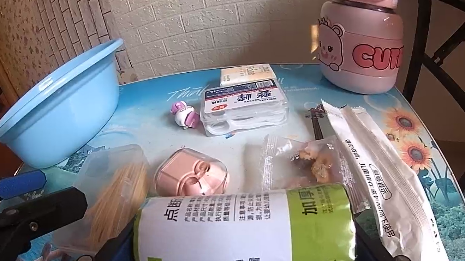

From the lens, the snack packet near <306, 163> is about 15.1 centimeters away.
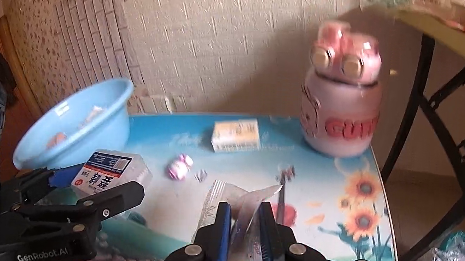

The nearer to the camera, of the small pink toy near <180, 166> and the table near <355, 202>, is the table.
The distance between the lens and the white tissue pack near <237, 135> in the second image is 28.7 centimeters.
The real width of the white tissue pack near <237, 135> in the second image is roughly 6.3 centimeters.
